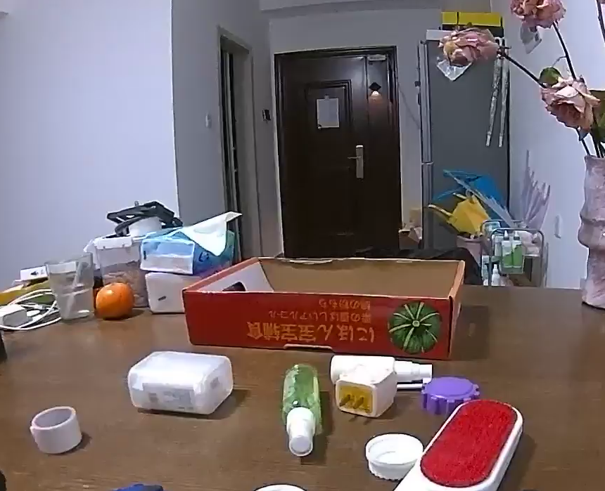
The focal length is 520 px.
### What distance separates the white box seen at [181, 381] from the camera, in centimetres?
44.9cm.

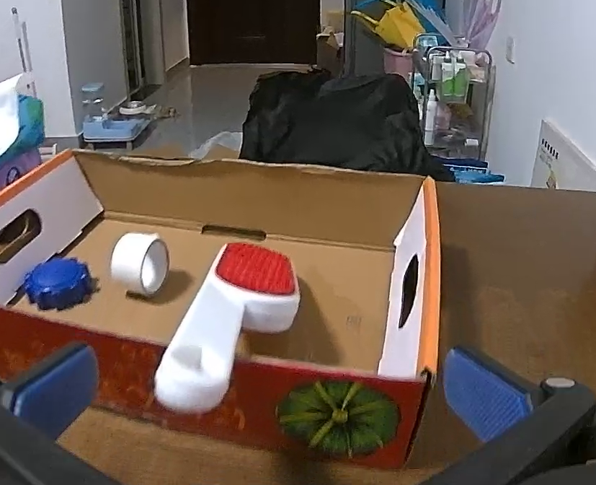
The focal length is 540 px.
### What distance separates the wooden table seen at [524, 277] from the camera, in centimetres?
41.7cm.

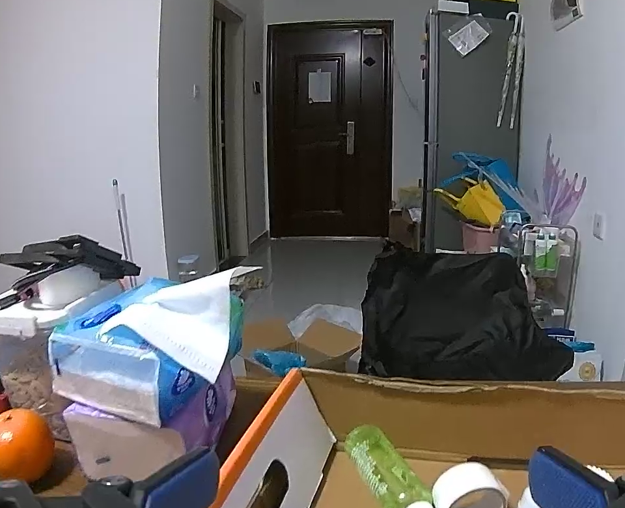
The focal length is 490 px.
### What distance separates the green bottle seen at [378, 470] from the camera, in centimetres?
29.5cm.

